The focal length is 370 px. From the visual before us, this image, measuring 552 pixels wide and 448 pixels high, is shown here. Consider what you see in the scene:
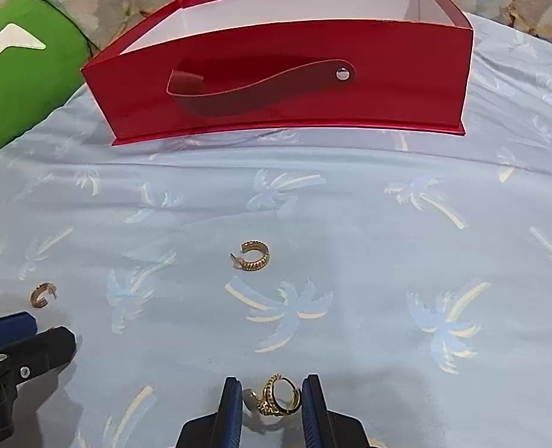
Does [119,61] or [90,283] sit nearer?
[90,283]

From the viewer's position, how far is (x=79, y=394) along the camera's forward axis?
139mm

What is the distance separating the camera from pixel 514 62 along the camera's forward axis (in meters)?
0.346

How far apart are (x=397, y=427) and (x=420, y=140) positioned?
0.216 meters

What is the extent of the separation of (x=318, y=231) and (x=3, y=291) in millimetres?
219

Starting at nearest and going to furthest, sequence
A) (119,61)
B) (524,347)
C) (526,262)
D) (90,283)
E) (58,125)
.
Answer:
(524,347) < (526,262) < (90,283) < (119,61) < (58,125)

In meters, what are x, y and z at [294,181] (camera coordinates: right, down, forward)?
(0.012, -0.028, 0.237)

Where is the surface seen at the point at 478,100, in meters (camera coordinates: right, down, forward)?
(0.200, -0.136, 0.316)

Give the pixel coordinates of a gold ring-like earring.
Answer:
(280, 397)

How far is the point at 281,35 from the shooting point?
0.798ft

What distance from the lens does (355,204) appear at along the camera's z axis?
212mm

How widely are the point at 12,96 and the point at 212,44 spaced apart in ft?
1.420

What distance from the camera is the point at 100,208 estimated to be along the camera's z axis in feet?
0.829

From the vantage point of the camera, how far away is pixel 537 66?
13.16 inches

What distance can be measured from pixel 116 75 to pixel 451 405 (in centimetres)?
33.7

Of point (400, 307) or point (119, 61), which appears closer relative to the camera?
point (400, 307)

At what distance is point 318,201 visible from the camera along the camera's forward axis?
218 millimetres

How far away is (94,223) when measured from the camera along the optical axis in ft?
0.789
